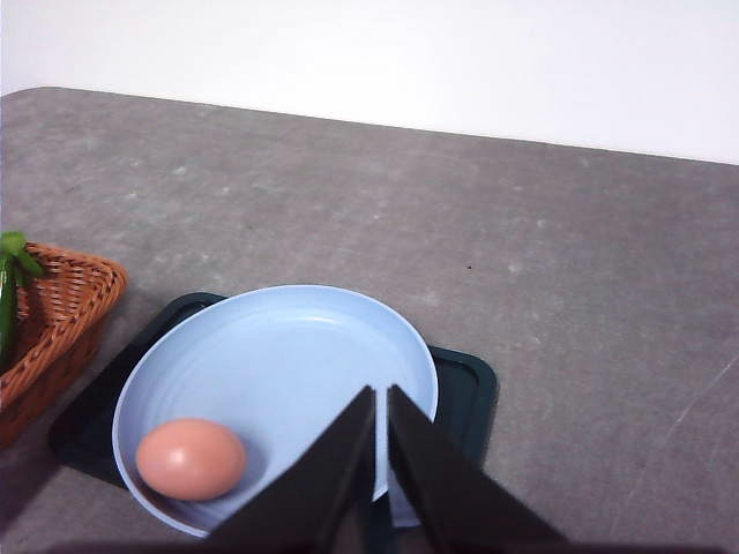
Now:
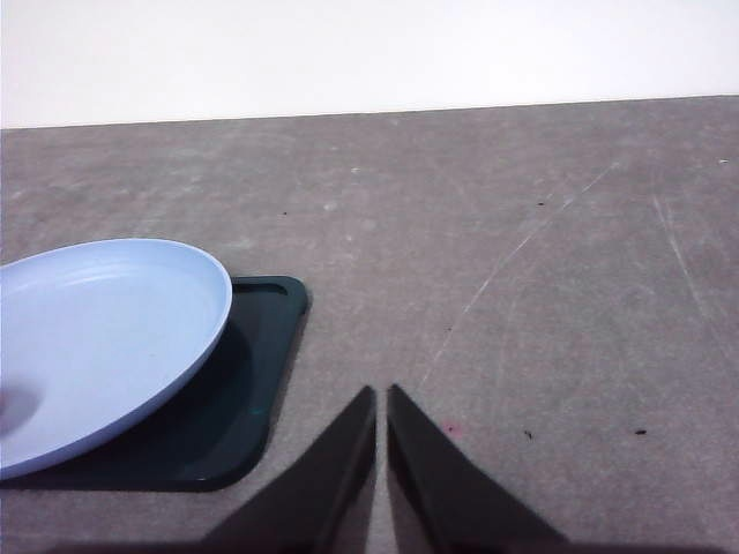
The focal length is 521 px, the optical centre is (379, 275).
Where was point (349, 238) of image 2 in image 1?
[535, 315]
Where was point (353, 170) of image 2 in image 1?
[539, 223]
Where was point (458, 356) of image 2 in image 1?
[652, 503]
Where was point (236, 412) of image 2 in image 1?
hidden
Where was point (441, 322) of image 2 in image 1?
[634, 454]
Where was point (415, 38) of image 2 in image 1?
[628, 78]
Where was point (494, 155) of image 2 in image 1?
[697, 232]
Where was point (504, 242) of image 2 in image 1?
[705, 362]
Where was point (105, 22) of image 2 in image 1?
[317, 21]
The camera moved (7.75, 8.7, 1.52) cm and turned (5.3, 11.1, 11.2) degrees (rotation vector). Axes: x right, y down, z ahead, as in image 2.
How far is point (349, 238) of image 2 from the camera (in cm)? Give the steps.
Same point in image 1: (535, 315)
Lens distortion: small
Corrected for the turn = (535, 315) rotated by (-5.3, -11.1, -11.2) degrees = (440, 341)
Shift in y = 341 − 238 = 103 px
Pixels from centre = 341 − 275 = 66 px
Depth = (focal length × move down − pixels from centre × move ahead) / shift = (521 × 8.7 − 66 × 1.52) / 103 = (4532.7 − 100.32) / 103 = 4432.38 / 103 = 43.0 cm
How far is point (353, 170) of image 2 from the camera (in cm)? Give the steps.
Same point in image 1: (539, 223)
Lens distortion: small
Corrected for the turn = (539, 223) rotated by (-5.3, -11.1, -11.2) degrees = (426, 253)
Shift in y = 253 − 170 = 83 px
Pixels from centre = 253 − 275 = -22 px
Depth = (focal length × move down − pixels from centre × move ahead) / shift = (521 × 8.7 − (-22) × 1.52) / 83 = (4532.7 − (-33.44)) / 83 = 4566.14 / 83 = 55.0 cm
